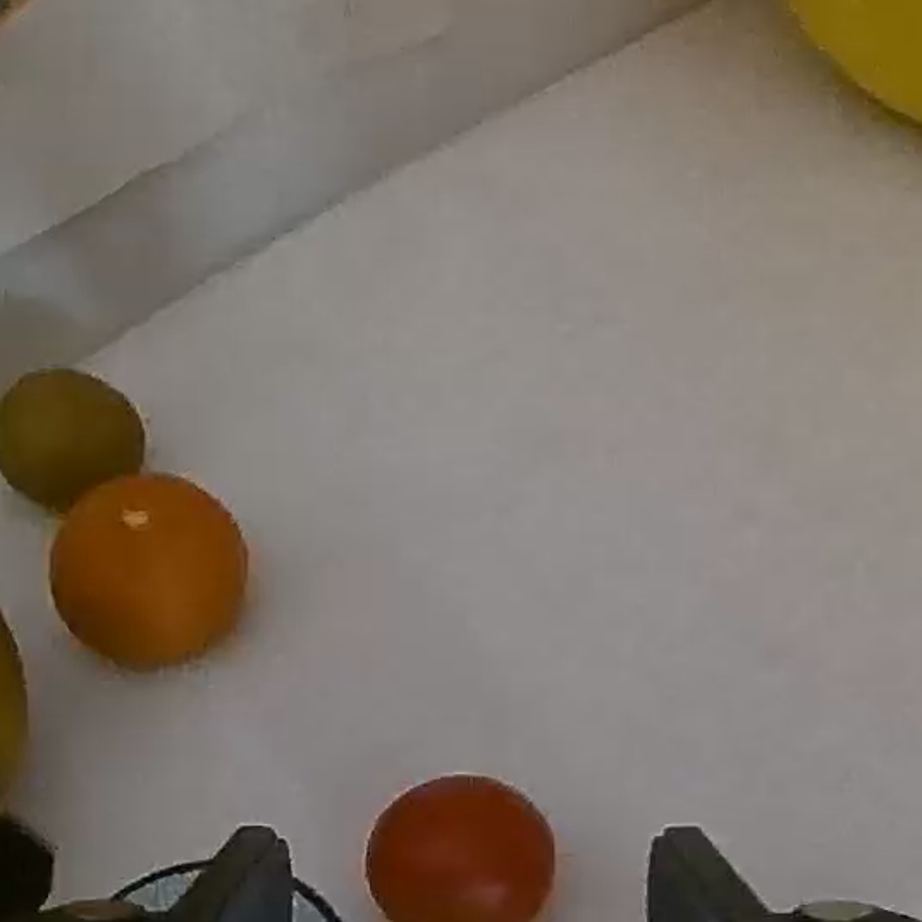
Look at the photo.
| gripper opening for the small round orange fruit at (x=143, y=554) (mm) | 33 |
| the small round orange fruit at (x=143, y=554) compared to the small red tomato, nearer | small red tomato |
